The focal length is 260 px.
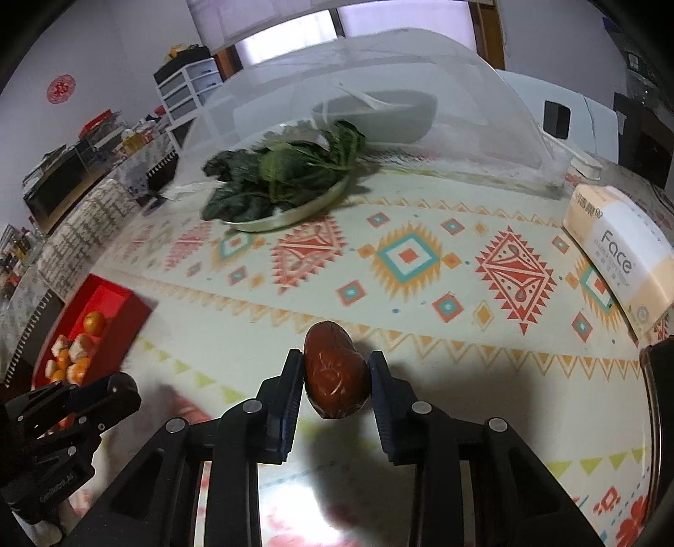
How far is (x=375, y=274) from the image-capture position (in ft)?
0.646

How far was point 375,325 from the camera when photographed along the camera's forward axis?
17.0 cm

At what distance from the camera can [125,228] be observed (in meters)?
0.467

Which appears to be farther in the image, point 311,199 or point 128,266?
point 128,266

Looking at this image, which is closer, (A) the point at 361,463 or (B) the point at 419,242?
(A) the point at 361,463

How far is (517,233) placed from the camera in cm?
18.8

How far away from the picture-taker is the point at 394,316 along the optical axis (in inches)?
6.71

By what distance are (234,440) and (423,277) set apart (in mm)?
164

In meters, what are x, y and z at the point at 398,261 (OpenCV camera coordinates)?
(0.052, -0.023, 0.200)

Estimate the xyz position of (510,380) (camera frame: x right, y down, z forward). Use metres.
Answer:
(0.106, 0.054, 0.121)

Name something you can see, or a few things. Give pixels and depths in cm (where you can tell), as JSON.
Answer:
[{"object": "reddish-brown date", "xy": [334, 372], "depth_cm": 10.1}, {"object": "tissue pack", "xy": [619, 252]}]

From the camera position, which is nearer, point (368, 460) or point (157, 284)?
point (368, 460)

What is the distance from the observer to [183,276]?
0.853 feet

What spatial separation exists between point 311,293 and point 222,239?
15.7 cm

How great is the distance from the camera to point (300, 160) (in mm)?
229

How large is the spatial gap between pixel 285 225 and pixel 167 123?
1.635 m

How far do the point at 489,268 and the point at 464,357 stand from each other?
0.079 m

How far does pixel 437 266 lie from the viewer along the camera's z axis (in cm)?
18.8
